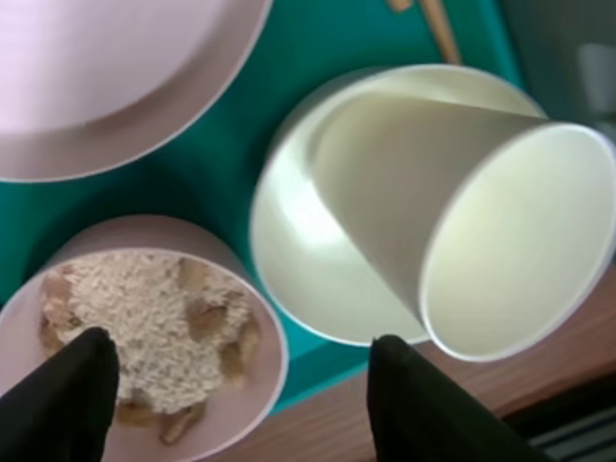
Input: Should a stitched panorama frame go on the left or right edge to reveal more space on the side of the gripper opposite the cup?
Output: left
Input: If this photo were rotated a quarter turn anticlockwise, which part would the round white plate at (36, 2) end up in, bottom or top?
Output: bottom
